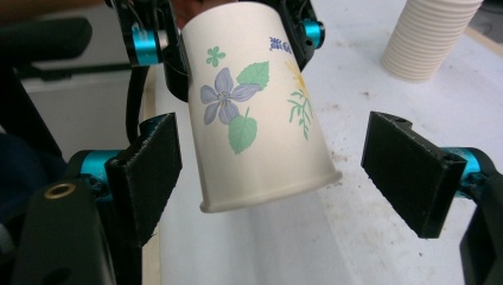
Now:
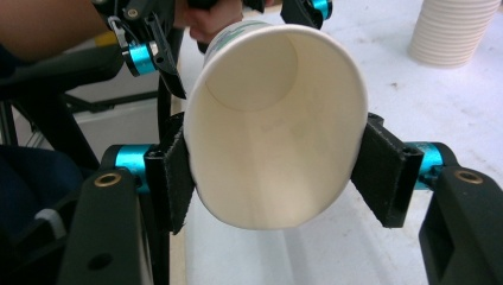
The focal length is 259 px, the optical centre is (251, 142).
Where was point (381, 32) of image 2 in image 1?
[358, 38]
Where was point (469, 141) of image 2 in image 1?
hidden
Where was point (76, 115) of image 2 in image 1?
[26, 85]
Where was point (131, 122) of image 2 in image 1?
[90, 96]
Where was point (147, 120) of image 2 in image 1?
[110, 95]
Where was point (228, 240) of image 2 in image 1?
[203, 243]
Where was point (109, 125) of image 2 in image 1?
[65, 97]
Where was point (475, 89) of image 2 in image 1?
[434, 106]
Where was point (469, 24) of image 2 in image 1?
[436, 45]
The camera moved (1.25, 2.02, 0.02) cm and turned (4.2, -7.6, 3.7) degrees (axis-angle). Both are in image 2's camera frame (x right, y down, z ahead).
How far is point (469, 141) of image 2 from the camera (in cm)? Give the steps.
In image 1: hidden, so can't triangulate
Depth ≈ 23.6 cm
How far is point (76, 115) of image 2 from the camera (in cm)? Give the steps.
In image 1: (26, 85)
Lens distortion: small
With the camera's turn undone = (26, 85) rotated by (-4.2, 7.6, -3.7) degrees = (80, 121)
Parallax in y = 121 - 115 = 6 px, too small to triangulate
Depth ≈ 142.7 cm
